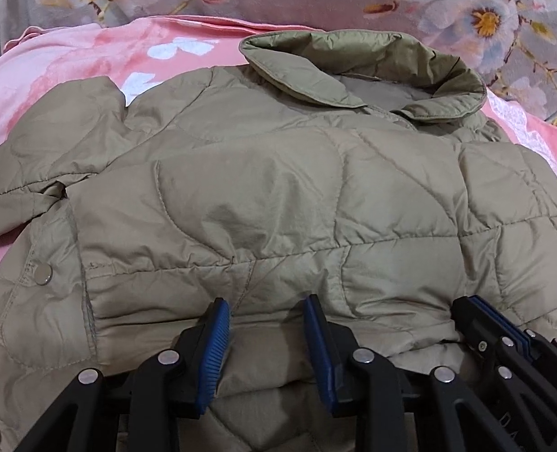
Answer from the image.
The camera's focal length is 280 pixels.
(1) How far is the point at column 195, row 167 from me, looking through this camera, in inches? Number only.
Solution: 5.0
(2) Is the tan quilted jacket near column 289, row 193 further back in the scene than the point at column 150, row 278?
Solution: Yes.
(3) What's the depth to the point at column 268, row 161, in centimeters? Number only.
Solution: 13.0
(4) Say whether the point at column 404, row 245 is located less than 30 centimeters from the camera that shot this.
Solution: Yes.
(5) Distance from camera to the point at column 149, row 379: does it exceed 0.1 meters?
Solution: No.
